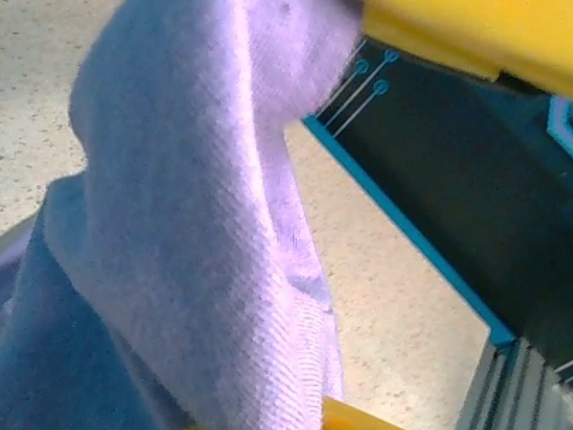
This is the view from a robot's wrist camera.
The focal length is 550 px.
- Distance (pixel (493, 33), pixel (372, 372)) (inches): 18.4
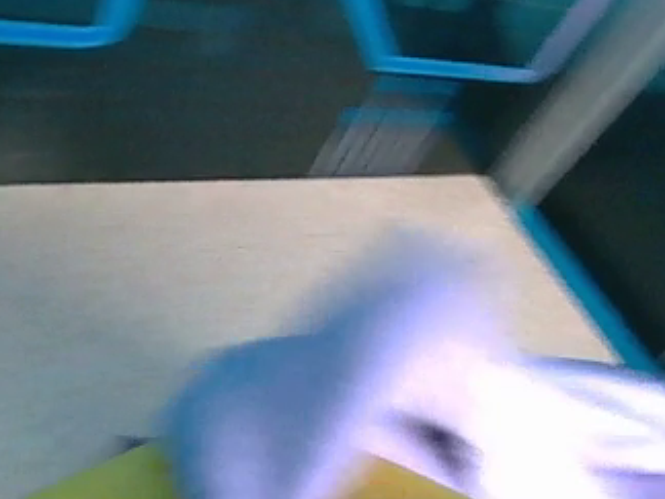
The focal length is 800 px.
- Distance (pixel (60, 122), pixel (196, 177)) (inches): 6.2
